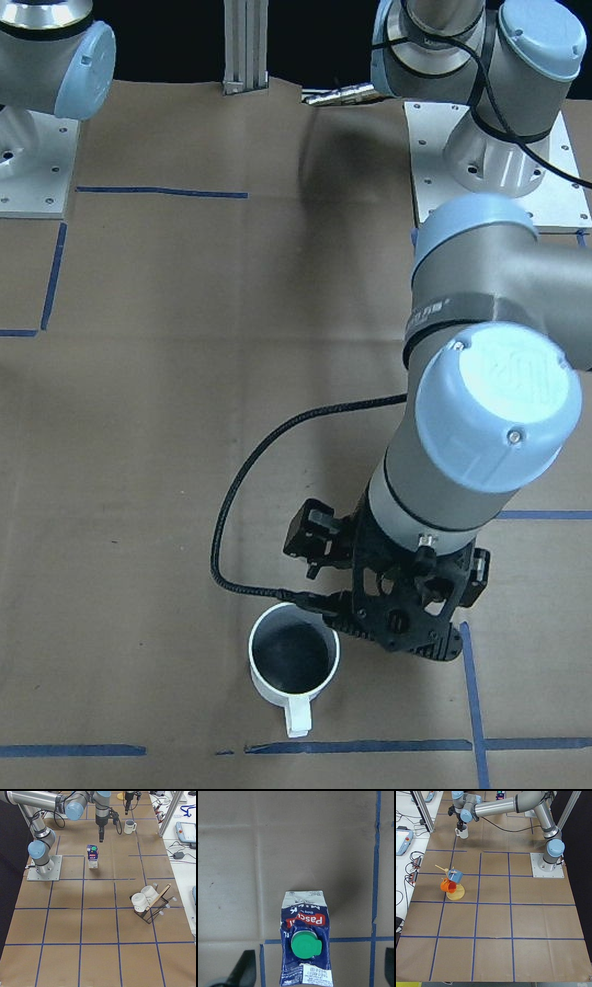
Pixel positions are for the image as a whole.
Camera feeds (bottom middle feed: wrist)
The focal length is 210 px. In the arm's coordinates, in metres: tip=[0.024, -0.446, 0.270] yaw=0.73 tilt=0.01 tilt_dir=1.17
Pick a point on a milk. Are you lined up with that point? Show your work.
Milk: at (304, 946)
Spot straight below the gripper: (312, 912)
Offset right in the image ≈ -0.011 m
Offset up in the image ≈ -0.029 m
Image right, in the arm's axes = (cos(yaw), sin(yaw)) = (cos(0.73), sin(0.73)) = (0.745, 0.667)
Image up, in the arm's axes = (-sin(yaw), cos(yaw)) = (-0.667, 0.745)
Move = offset right × image right + offset up × image up = -0.011 × (0.745, 0.667) + (-0.029) × (-0.667, 0.745) = (0.011, -0.029) m
New position = tip + move = (0.024, -0.446) + (0.011, -0.029) = (0.035, -0.475) m
Length of the move = √(0.011² + (-0.029)²) = 0.031 m
Lined up (within 0.02 m)? 0.031 ≥ 0.02, so no
